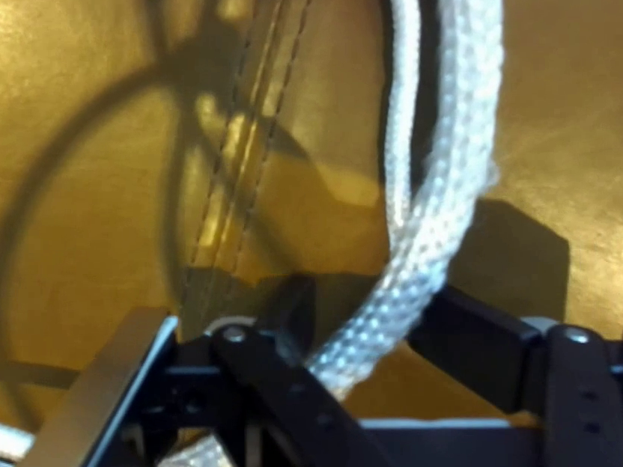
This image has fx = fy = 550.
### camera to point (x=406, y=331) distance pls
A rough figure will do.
15 centimeters

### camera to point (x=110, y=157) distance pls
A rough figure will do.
14 centimeters

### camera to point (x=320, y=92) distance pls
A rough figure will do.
14 centimeters

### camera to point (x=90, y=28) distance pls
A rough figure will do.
13 centimeters

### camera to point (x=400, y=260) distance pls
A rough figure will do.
14 centimeters

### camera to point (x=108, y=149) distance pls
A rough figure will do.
14 centimeters

